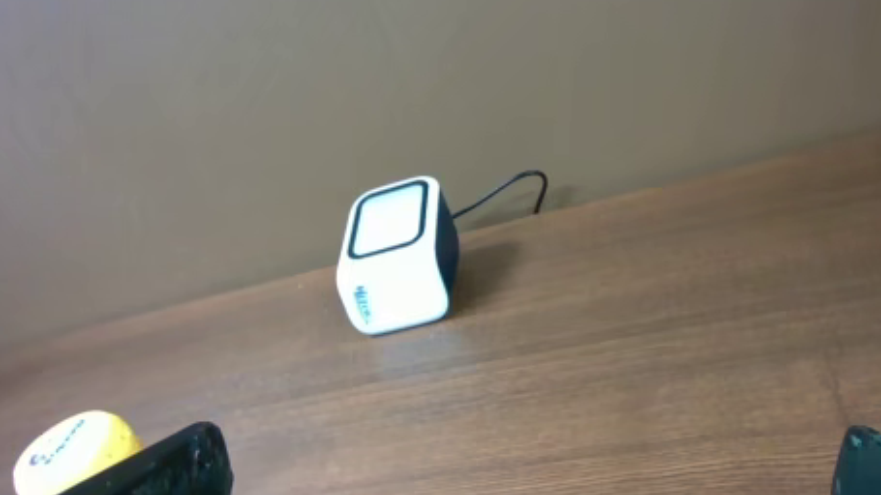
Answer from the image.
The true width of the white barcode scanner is 0.104 m.
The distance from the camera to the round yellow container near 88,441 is 0.338 m.
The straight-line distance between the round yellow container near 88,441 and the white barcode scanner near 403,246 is 0.243 m.
